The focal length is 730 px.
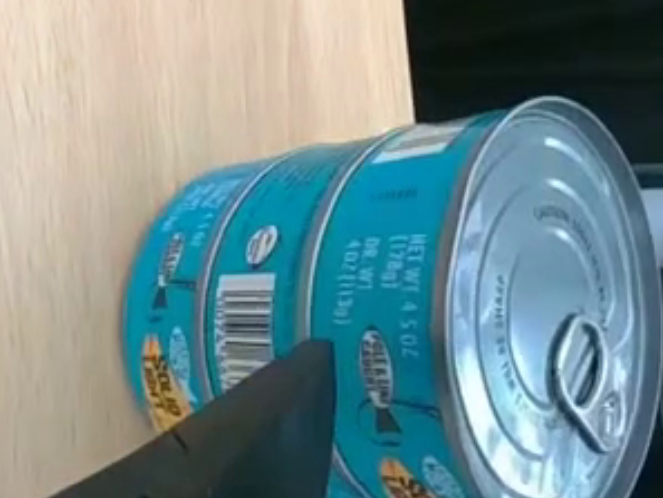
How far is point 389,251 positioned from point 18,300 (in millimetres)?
83

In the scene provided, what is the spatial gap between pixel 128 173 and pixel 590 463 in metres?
0.120

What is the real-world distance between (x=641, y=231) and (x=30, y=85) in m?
0.136

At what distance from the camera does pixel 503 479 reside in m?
0.115

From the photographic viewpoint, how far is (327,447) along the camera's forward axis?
98mm

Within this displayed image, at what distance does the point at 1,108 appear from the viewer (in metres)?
0.156

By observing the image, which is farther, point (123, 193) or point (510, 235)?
point (123, 193)

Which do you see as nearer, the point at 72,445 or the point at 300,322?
the point at 300,322

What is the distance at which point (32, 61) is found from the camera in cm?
16.1

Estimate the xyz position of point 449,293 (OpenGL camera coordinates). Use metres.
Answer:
(0.018, -0.007, -0.109)

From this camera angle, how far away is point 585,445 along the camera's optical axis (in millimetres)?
133

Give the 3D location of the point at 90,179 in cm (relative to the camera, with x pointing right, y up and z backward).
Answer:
(-5.2, 1.5, -16.8)

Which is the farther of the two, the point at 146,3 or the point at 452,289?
the point at 146,3

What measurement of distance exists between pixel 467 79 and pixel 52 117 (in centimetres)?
114.5

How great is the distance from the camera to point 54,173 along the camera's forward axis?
0.163 m

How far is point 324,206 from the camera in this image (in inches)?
5.34

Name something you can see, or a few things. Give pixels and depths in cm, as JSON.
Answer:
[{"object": "top teal tin", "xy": [481, 324], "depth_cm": 11.4}]

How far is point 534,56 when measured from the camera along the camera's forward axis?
44.72 inches
